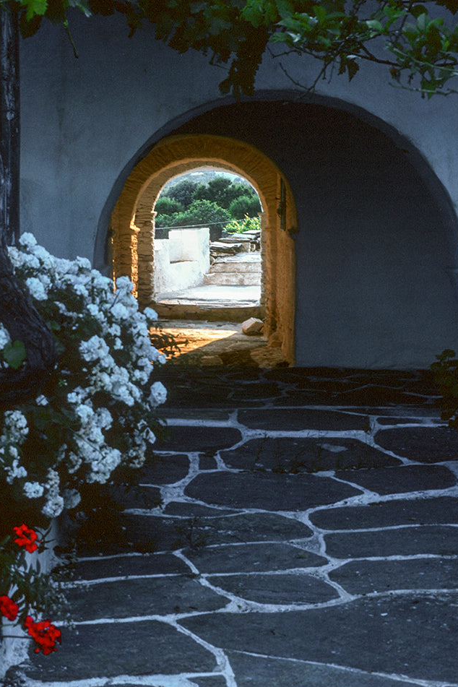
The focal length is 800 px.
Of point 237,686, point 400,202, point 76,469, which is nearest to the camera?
point 237,686

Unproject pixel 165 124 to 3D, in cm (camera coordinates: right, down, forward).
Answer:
(-41, -141, 507)

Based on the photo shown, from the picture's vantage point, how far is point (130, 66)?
5.00 meters

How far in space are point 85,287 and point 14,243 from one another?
67 centimetres

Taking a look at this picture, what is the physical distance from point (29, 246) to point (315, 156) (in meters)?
5.44

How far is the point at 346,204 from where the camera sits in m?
8.38

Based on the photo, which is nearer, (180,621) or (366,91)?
(180,621)

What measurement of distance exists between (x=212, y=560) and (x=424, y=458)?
2157mm

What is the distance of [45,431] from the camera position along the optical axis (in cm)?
311

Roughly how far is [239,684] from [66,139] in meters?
3.51

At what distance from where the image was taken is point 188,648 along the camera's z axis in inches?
112

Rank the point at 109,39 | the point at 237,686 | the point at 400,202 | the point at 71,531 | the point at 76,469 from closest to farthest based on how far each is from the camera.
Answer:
1. the point at 237,686
2. the point at 76,469
3. the point at 71,531
4. the point at 109,39
5. the point at 400,202

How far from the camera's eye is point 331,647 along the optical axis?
2.88m

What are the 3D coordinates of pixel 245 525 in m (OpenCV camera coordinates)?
(0.09, 0.93, 4.12)

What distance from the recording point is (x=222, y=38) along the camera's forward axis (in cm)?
442

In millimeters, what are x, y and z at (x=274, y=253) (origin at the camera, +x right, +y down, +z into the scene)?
(684, -1338, 11893)

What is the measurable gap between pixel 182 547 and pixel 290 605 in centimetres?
75

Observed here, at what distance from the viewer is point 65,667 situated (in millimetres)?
2688

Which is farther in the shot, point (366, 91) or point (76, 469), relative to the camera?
point (366, 91)

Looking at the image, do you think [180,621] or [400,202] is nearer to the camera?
[180,621]

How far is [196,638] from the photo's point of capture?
293 centimetres

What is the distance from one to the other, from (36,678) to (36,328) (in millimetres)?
1141

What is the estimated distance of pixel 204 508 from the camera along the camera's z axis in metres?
4.36
